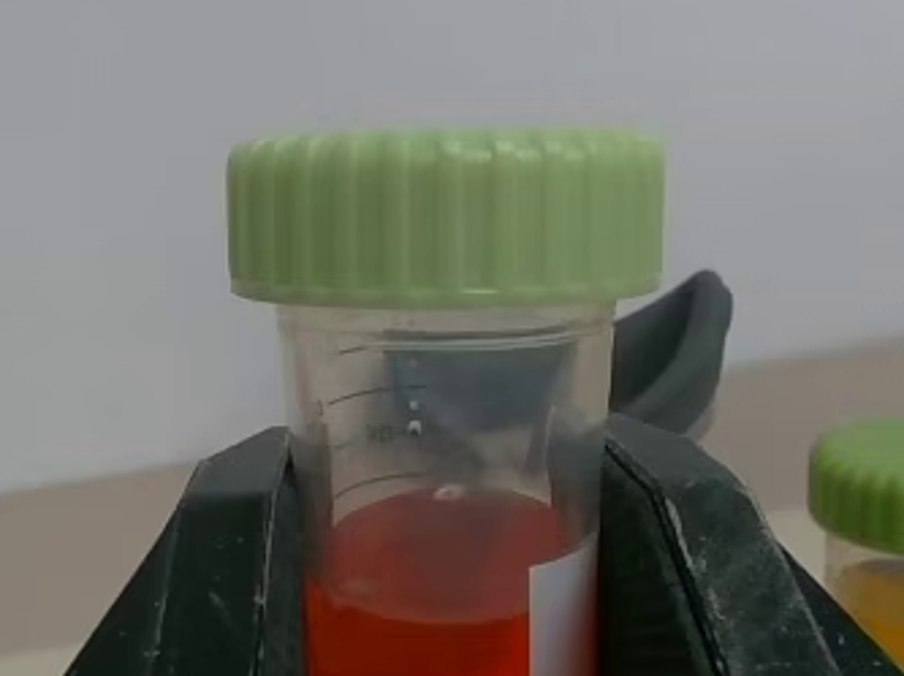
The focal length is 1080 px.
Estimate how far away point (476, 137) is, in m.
0.068
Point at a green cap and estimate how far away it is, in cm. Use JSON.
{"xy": [481, 215], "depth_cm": 6.8}
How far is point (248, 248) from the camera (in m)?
0.075
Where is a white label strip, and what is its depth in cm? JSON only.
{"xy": [566, 650], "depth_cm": 8.1}
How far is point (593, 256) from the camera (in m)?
0.070
